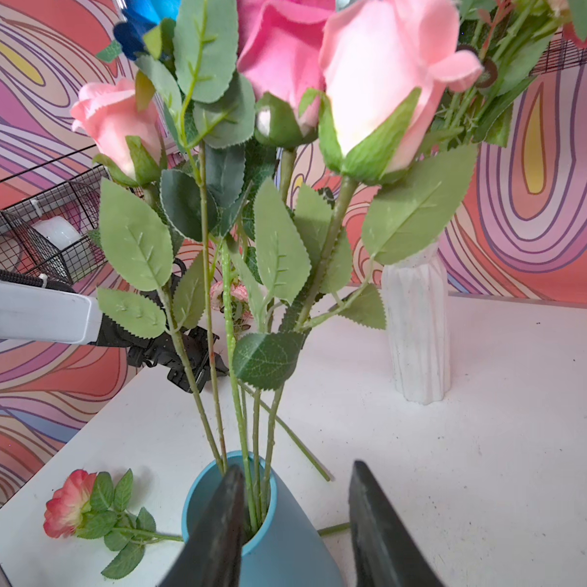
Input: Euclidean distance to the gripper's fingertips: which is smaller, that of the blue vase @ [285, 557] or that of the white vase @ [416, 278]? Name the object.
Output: The blue vase.
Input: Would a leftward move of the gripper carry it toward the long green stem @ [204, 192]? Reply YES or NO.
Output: YES.
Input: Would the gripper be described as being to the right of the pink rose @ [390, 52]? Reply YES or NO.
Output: NO.
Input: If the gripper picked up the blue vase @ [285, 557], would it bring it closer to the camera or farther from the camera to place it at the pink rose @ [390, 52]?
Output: Closer.
